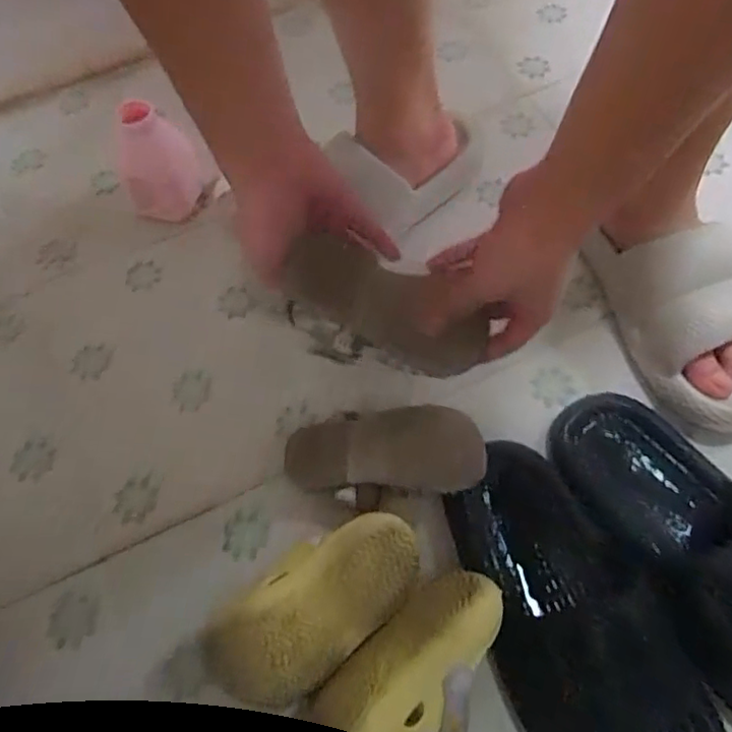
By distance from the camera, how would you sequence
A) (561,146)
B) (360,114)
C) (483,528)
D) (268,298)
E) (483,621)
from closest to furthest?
(561,146) < (483,621) < (483,528) < (360,114) < (268,298)

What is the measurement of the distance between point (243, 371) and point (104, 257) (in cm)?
19.9

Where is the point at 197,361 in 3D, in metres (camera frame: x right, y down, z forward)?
(-0.159, -0.004, 0.606)

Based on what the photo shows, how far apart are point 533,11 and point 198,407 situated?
0.642 metres

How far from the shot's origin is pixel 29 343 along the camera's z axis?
62.5 cm

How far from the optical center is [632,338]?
58.0cm

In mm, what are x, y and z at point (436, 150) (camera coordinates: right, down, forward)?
(71, -215, 643)

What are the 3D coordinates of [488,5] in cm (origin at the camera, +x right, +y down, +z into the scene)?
(15.6, -45.9, 81.7)

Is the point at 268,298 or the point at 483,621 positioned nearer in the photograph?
the point at 483,621

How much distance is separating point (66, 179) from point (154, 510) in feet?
1.246

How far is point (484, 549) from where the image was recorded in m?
0.490

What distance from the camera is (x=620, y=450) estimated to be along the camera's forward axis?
52.9 centimetres

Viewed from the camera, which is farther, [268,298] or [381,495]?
[268,298]

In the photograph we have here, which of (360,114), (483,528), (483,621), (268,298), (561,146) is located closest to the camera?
(561,146)

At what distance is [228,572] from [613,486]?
31.8 centimetres

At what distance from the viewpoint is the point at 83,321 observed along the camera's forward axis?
629mm

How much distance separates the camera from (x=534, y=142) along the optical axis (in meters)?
0.729

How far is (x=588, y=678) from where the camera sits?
46.3 centimetres

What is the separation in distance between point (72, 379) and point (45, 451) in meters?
0.071

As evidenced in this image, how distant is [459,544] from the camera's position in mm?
500

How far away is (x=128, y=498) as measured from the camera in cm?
54.6

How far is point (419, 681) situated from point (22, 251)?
0.567m
